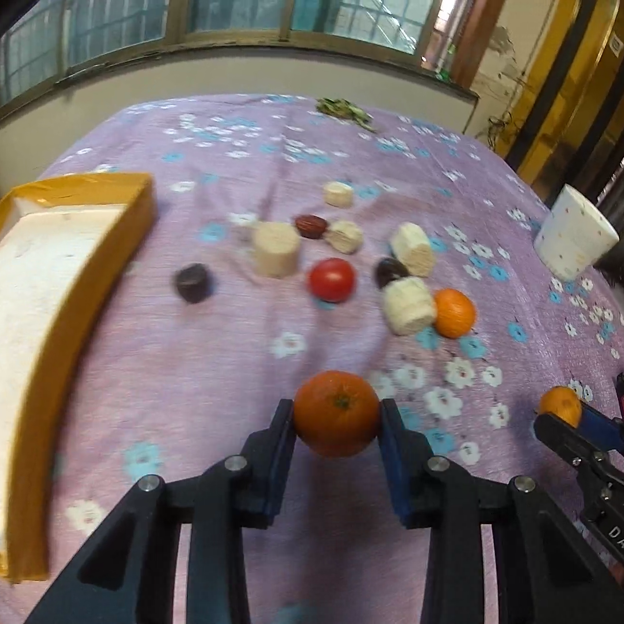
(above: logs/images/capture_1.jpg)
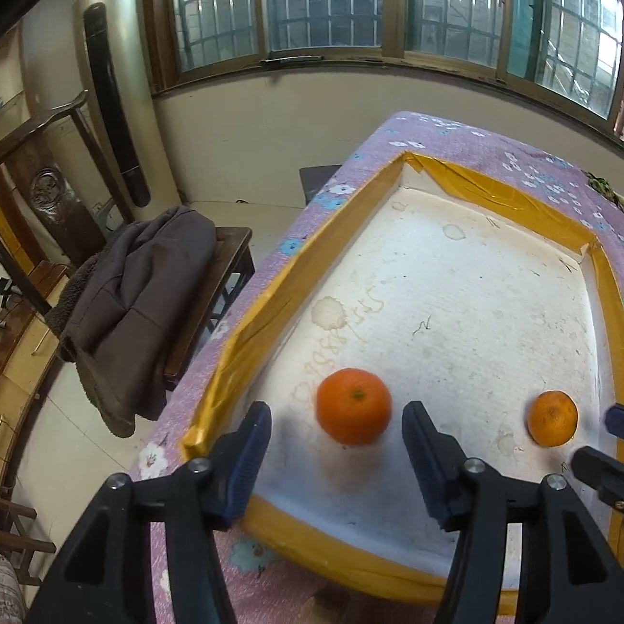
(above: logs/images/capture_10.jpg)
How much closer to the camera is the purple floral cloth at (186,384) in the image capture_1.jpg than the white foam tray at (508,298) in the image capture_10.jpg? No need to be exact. 5 centimeters.
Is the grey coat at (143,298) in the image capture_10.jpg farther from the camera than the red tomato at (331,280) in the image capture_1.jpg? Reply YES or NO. YES.
